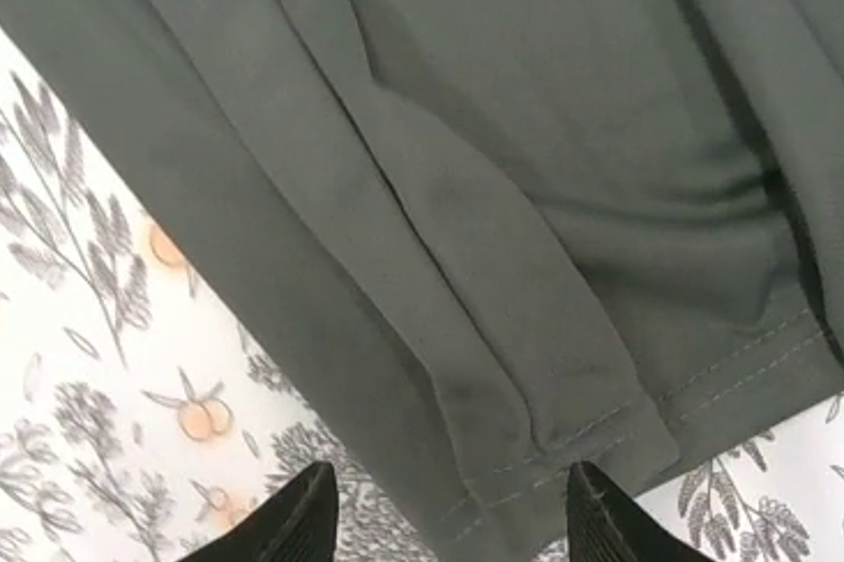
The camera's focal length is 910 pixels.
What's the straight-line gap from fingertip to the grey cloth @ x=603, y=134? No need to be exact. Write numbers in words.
ninety-seven millimetres
